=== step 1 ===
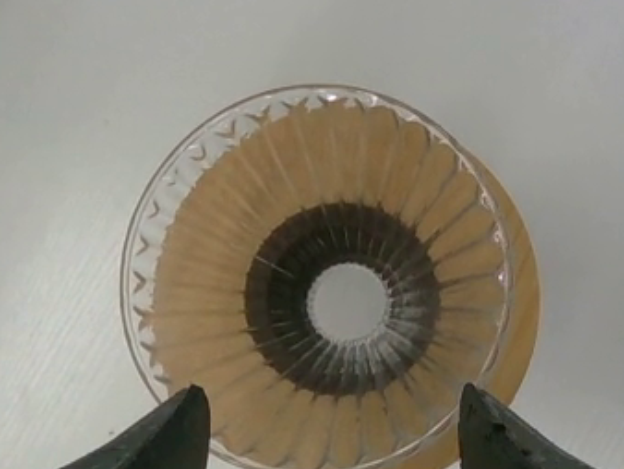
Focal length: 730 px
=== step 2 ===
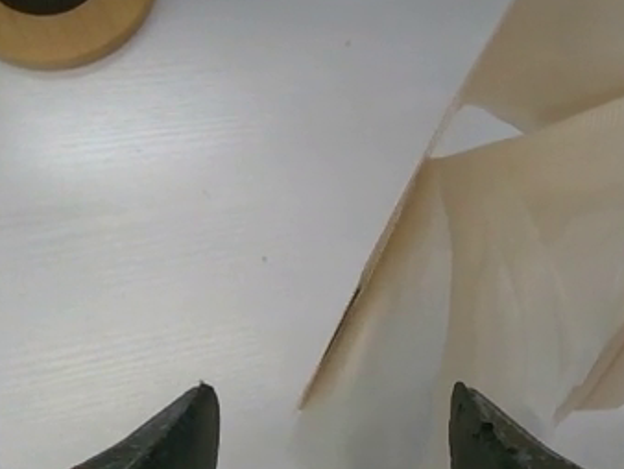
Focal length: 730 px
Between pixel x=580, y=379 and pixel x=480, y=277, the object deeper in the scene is pixel x=480, y=277.
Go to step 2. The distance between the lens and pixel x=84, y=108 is 41 cm.
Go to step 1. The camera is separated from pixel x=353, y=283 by 23 cm.
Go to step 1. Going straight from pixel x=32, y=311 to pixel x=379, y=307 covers 24 cm.
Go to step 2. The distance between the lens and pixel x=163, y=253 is 40 cm.
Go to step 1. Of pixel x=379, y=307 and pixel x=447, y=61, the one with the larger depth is pixel x=447, y=61.
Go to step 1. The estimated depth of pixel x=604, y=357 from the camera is 34 cm.
